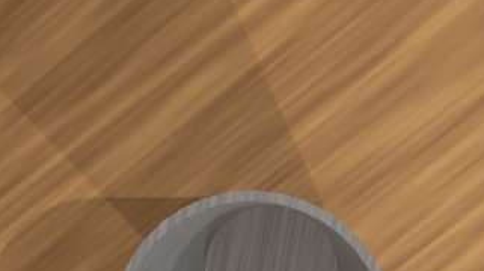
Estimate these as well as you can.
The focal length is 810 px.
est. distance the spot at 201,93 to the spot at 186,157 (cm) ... 2.5
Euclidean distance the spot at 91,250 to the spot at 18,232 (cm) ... 3.0
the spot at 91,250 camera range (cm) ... 31.8
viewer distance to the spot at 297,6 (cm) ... 30.5
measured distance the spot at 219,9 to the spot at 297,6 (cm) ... 2.9
